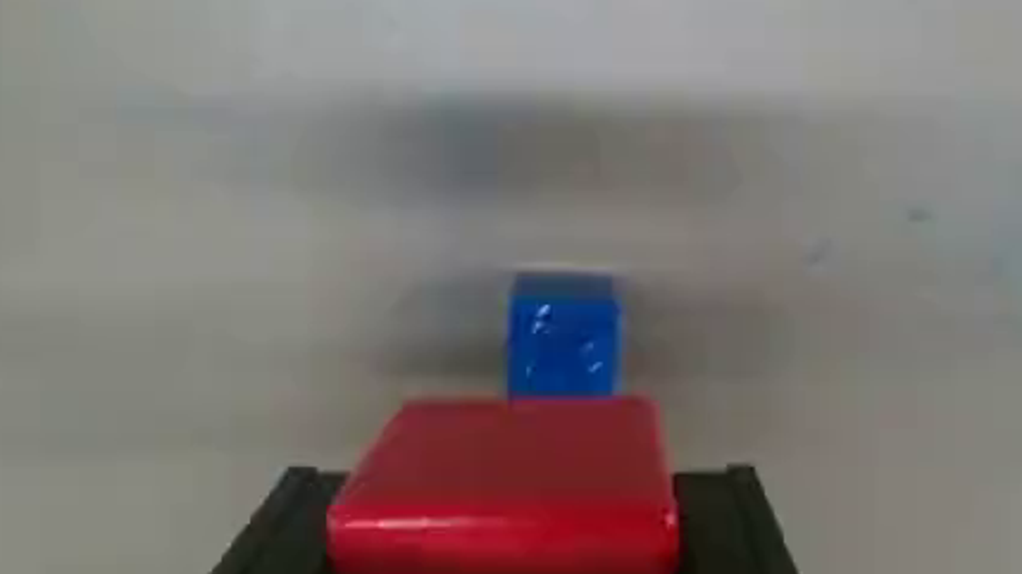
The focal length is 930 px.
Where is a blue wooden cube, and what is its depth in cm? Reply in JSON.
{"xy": [561, 337], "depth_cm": 26.4}
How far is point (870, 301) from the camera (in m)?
0.302
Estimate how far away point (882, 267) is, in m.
0.300
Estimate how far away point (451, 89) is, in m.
0.286
